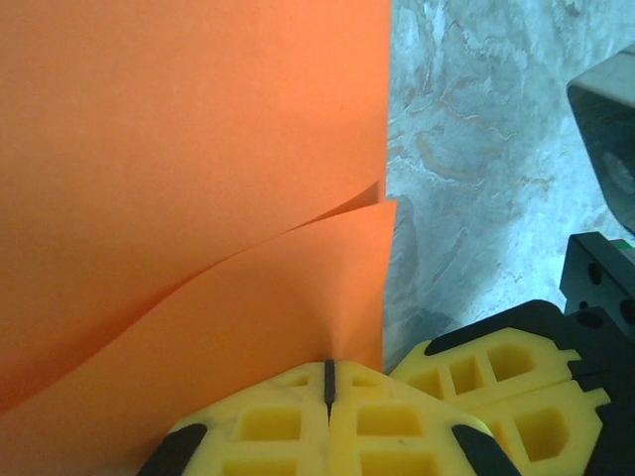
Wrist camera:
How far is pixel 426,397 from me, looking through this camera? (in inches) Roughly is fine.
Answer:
3 in
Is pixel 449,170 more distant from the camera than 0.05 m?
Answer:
yes
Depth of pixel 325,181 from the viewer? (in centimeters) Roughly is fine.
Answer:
8 cm
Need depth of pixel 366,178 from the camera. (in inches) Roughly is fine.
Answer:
3 in
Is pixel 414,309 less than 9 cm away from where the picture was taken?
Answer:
no
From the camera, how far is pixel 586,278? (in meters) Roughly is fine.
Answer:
0.12 m
